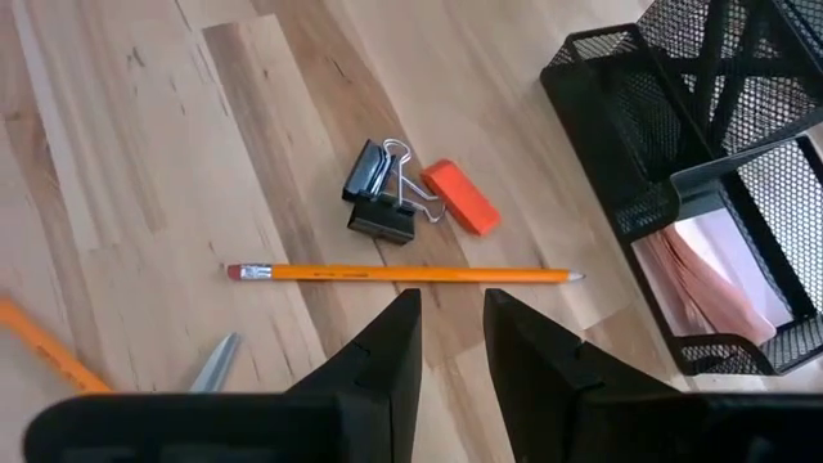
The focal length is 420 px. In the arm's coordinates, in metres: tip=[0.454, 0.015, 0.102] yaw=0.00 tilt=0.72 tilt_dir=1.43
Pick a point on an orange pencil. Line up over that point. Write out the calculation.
Orange pencil: pixel (44, 345)
Spot straight below the gripper: (415, 346)
Gap right in the image ≈ -0.163 m
Gap up in the image ≈ -0.003 m
Image right, in the arm's axes = (cos(yaw), sin(yaw)) = (cos(0.00), sin(0.00)) = (1.000, 0.000)
Image up, in the arm's axes = (-sin(yaw), cos(yaw)) = (0.000, 1.000)
Move = gap right · image right + gap up · image up = -0.163 · (1.000, 0.000) + (-0.003) · (0.000, 1.000) = (-0.163, -0.003) m
Goal = tip + move = (0.454, 0.015) + (-0.163, -0.003) = (0.291, 0.012) m
Distance to move = √((-0.163)² + (-0.003)²) = 0.163 m
Lined up before the move (within 0.02 m)? 0.163 ≥ 0.02, so no
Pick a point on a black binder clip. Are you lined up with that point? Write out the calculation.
Black binder clip: pixel (381, 219)
Spot straight below the gripper: (415, 346)
Gap right in the image ≈ -0.019 m
Gap up in the image ≈ 0.062 m
Image right, in the arm's axes = (cos(yaw), sin(yaw)) = (cos(0.00), sin(0.00)) = (1.000, 0.000)
Image up, in the arm's axes = (-sin(yaw), cos(yaw)) = (0.000, 1.000)
Move = gap right · image right + gap up · image up = -0.019 · (1.000, 0.000) + 0.062 · (0.000, 1.000) = (-0.019, 0.062) m
Goal = tip + move = (0.454, 0.015) + (-0.019, 0.062) = (0.435, 0.077) m
Distance to move = √((-0.019)² + 0.062²) = 0.065 m
Lined up (within 0.02 m)? 0.065 ≥ 0.02, so no
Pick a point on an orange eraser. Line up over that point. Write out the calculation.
Orange eraser: pixel (446, 181)
Spot straight below the gripper: (415, 346)
Gap right in the image ≈ 0.017 m
Gap up in the image ≈ 0.089 m
Image right, in the arm's axes = (cos(yaw), sin(yaw)) = (cos(0.00), sin(0.00)) = (1.000, 0.000)
Image up, in the arm's axes = (-sin(yaw), cos(yaw)) = (0.000, 1.000)
Move = gap right · image right + gap up · image up = 0.017 · (1.000, 0.000) + 0.089 · (0.000, 1.000) = (0.017, 0.089) m
Goal = tip + move = (0.454, 0.015) + (0.017, 0.089) = (0.471, 0.104) m
Distance to move = √(0.017² + 0.089²) = 0.091 m
Lined up before the move (within 0.02 m)? 0.091 ≥ 0.02, so no
